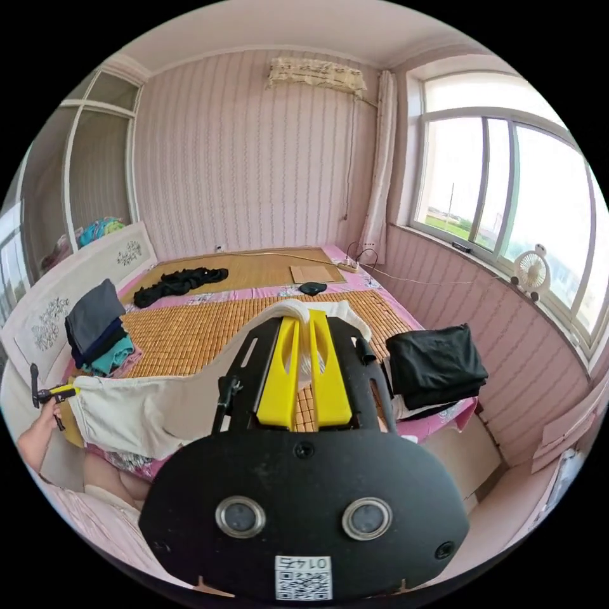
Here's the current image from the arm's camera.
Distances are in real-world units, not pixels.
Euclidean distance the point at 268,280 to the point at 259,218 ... 0.93 meters
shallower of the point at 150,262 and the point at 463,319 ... The point at 463,319
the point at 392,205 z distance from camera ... 1.58 meters
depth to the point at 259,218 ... 1.74 meters
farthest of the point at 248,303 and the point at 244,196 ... The point at 244,196
